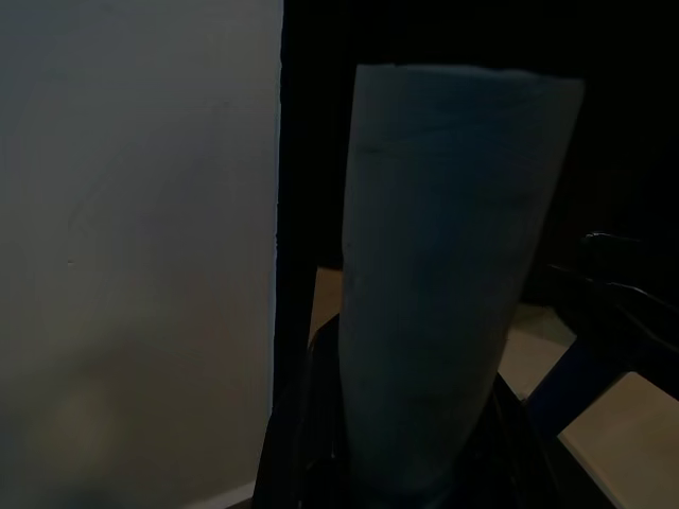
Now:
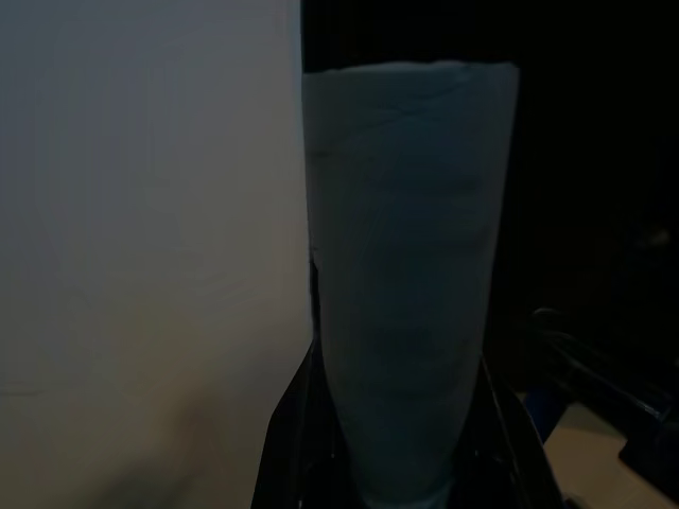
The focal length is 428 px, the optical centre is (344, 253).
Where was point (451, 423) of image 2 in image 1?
on the gripper
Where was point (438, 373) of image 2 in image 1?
on the gripper
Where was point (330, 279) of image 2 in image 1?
on the gripper
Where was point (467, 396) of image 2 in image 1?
on the gripper
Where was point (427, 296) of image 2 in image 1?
on the gripper
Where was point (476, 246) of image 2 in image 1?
on the gripper
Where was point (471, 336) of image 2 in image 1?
on the gripper
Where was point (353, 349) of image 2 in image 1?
on the gripper
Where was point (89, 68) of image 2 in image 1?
out of view
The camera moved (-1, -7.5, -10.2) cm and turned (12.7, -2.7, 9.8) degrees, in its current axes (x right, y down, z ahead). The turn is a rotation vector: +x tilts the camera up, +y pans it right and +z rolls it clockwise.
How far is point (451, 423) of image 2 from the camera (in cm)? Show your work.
Match in image 1: it moves with the camera, so can't triangulate
Estimated depth ≈ 6.5 cm
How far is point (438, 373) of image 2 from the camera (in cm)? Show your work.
Match in image 1: it moves with the camera, so can't triangulate
Estimated depth ≈ 6.0 cm
